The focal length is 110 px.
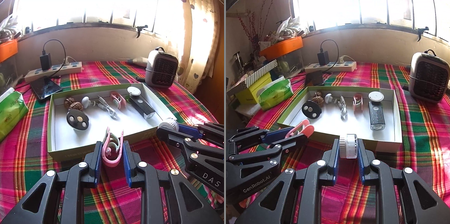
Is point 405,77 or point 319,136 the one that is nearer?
point 319,136

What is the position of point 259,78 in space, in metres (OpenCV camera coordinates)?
(-0.346, -0.149, 0.353)

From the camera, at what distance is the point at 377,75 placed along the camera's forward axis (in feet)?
1.219

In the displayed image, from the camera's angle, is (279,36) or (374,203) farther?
(279,36)

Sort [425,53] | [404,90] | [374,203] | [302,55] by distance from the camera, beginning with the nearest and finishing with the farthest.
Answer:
[374,203], [425,53], [404,90], [302,55]

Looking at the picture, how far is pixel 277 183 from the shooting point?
0.051 metres

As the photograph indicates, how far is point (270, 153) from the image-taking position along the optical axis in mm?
87

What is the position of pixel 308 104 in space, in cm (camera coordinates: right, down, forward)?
(-6.9, -1.8, 24.0)

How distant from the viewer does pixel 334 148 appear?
97 mm

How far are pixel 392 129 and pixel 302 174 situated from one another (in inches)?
6.92

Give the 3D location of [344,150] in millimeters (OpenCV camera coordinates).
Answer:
(6, 39, 101)

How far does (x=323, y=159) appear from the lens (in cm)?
8.4

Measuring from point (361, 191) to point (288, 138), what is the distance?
0.411 feet

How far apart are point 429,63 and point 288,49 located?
1.935 ft

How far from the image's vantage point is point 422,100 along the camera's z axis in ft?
0.749

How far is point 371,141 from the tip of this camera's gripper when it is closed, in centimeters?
3.8

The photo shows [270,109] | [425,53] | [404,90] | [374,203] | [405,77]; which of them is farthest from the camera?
[405,77]

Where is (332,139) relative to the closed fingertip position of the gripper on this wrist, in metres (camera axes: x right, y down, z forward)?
(-0.021, 0.003, 0.040)

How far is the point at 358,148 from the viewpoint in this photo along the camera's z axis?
0.097 metres

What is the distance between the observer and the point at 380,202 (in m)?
0.038

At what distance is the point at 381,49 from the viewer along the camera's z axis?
17.53 inches

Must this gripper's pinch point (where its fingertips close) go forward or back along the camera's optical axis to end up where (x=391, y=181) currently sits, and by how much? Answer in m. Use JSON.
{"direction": "back", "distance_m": 0.076}

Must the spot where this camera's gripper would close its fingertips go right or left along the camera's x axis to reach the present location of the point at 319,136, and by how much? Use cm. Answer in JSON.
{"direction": "left", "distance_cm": 4.4}

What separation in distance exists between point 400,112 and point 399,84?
5.96 inches

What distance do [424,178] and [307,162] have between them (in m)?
0.201

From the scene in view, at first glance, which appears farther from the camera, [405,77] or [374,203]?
[405,77]

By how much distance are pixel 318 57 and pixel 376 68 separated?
10.69 inches
